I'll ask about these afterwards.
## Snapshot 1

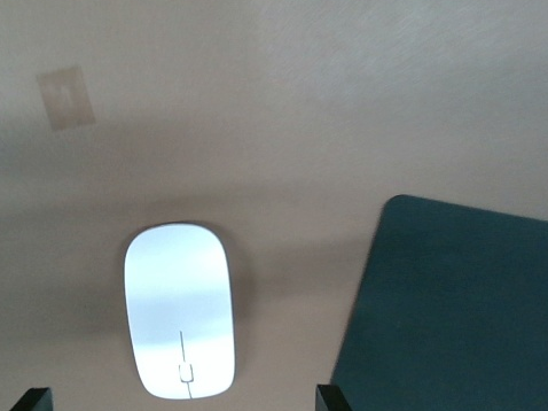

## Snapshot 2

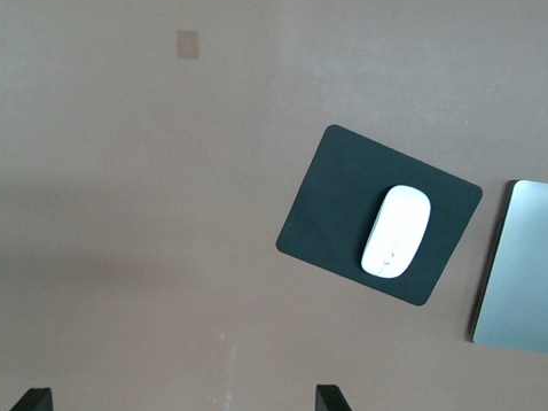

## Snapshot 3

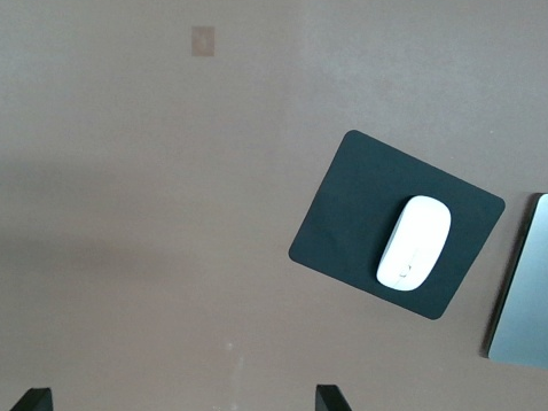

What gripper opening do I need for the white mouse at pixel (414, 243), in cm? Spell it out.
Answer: six centimetres
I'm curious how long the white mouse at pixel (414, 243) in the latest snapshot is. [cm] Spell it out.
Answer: eleven centimetres
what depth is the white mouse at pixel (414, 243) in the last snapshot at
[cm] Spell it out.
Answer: forty-nine centimetres
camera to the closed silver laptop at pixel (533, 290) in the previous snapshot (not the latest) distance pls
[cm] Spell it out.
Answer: fifty-four centimetres
